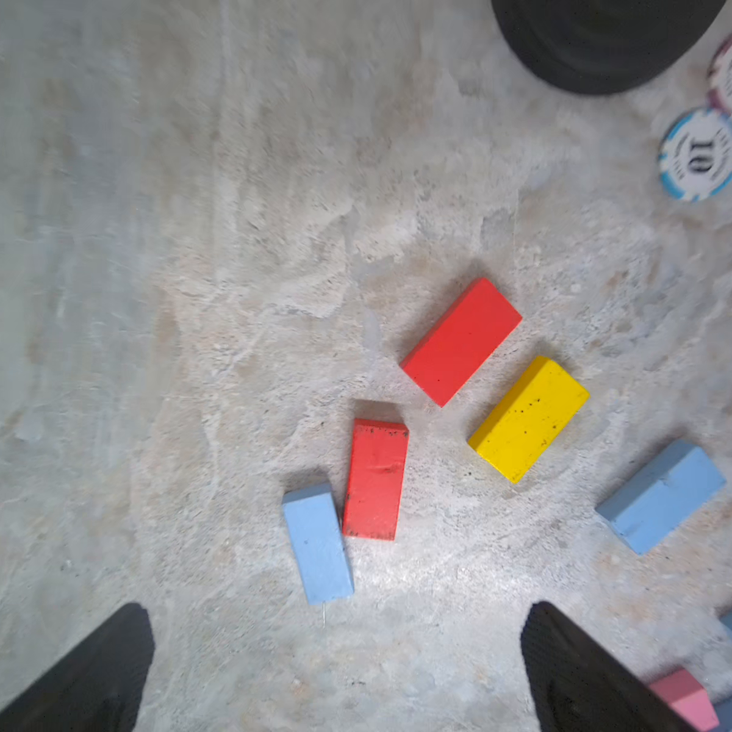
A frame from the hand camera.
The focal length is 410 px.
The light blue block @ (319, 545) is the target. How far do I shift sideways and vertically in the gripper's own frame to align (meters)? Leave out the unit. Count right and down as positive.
[-0.010, 0.086]
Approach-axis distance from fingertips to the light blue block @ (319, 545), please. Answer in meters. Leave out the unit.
0.099
